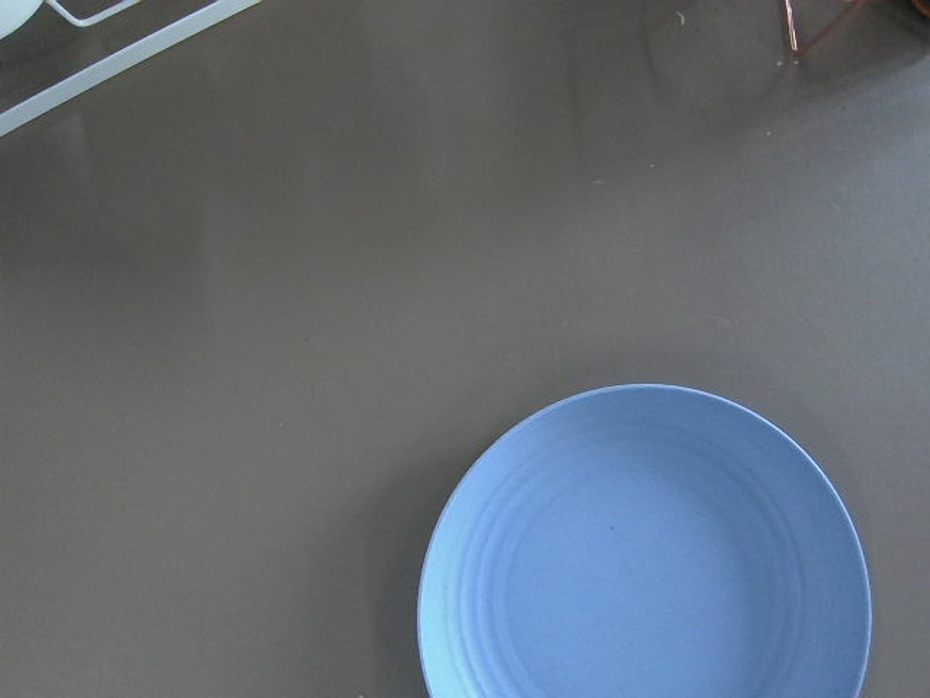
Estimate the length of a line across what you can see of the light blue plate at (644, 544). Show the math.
Actual span ≈ 21.4 cm
Edge pixels: (432, 541), (858, 541)
Span in the image = 858 - 432 = 426 px
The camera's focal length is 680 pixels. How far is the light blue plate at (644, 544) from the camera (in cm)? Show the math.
Distance = focal length × actual span / span in the image = 680 × 21.4 / 426 = 34.2 cm
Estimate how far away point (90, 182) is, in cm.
35.4
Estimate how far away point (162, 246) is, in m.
0.354
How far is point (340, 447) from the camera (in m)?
0.352
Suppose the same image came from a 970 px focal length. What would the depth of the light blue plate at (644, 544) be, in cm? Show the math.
Distance = focal length × actual span / span in the image = 970 × 21.4 / 426 = 48.7 cm
